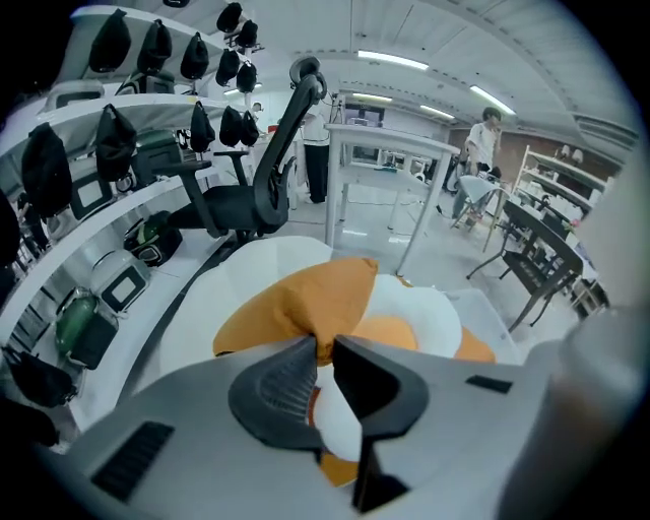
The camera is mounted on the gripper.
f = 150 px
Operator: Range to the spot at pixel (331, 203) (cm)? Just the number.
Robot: 79
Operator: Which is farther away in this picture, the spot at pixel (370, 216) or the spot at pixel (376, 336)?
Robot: spot at pixel (370, 216)
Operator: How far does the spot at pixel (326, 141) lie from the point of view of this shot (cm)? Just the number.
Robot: 140
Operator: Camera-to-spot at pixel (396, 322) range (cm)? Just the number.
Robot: 25
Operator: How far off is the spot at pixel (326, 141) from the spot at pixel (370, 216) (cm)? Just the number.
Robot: 96
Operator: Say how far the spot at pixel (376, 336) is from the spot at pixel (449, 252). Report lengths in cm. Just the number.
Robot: 152
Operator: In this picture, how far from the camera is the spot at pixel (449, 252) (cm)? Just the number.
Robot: 123
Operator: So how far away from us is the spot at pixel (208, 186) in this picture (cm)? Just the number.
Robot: 127
